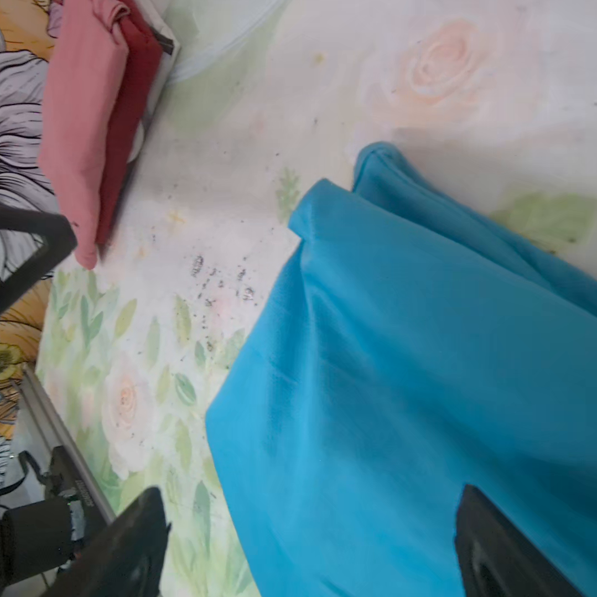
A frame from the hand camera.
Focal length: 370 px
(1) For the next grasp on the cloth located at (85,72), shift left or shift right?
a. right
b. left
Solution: b
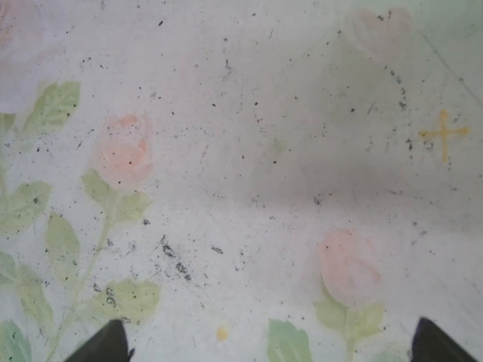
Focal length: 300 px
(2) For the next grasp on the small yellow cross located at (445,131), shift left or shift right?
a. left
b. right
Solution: b
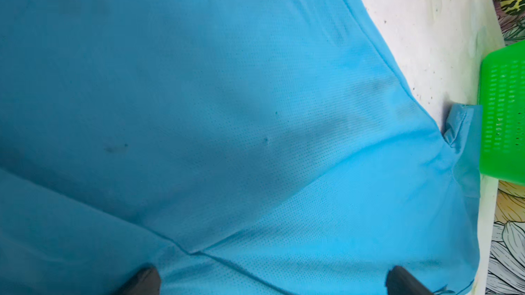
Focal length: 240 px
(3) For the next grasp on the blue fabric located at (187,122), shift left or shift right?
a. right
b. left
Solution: b
